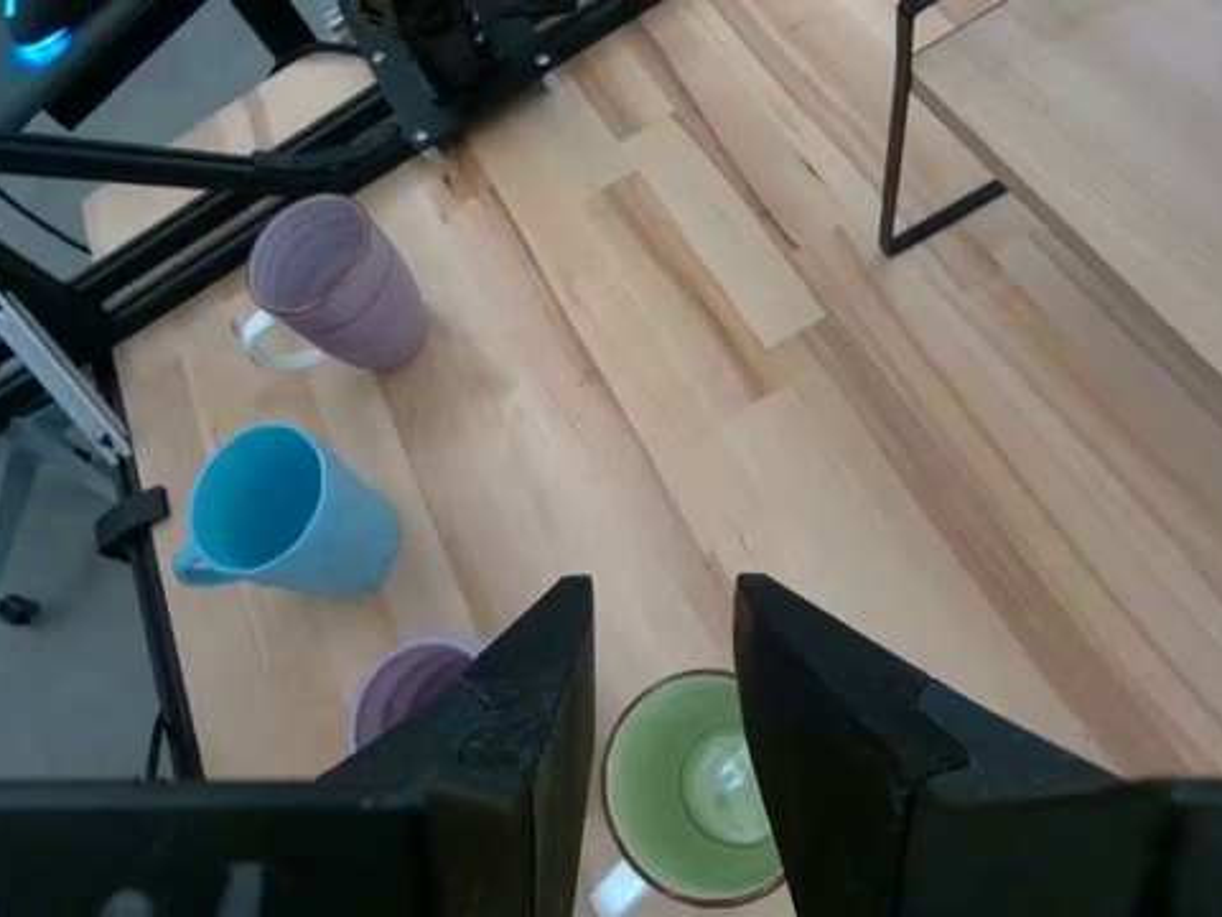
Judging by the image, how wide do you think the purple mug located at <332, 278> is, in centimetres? 9.8 centimetres
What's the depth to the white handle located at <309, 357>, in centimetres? 56.2 centimetres
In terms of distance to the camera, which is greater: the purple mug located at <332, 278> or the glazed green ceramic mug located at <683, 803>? the purple mug
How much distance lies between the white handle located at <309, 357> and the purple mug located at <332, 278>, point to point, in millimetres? 68 millimetres
